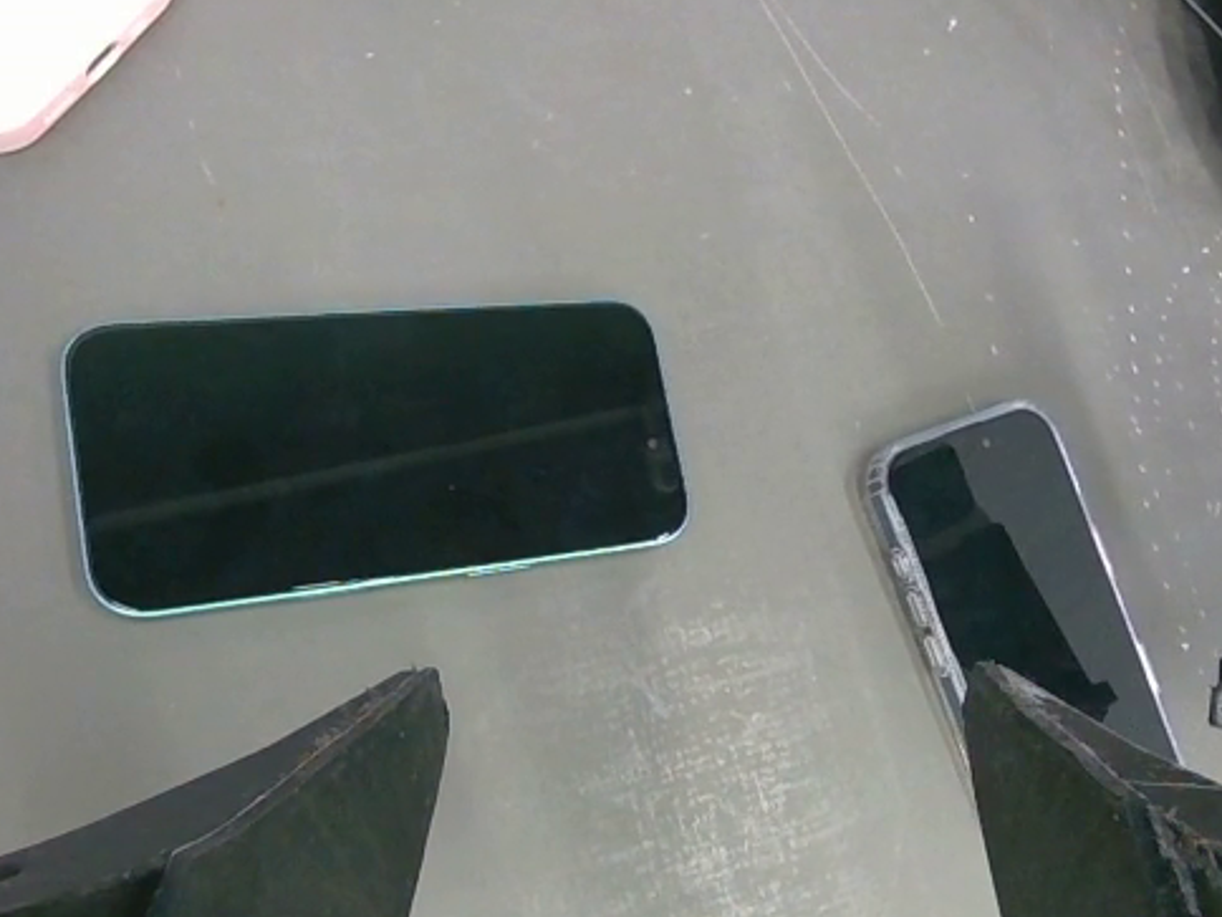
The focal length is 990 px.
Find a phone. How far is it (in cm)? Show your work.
Location: (273, 458)
Edge pixels: (73, 477), (668, 413)
Size in pixels = √((668 − 73)² + (477 − 413)²) = 598 px
Physical size ≈ 14.6 cm
Depth = focal length × physical size ÷ size in pixels = 990 × 14.6 ÷ 598 = 24.2 cm
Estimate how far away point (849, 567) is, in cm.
30.0
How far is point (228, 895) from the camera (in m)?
0.083
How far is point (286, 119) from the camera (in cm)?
26.0
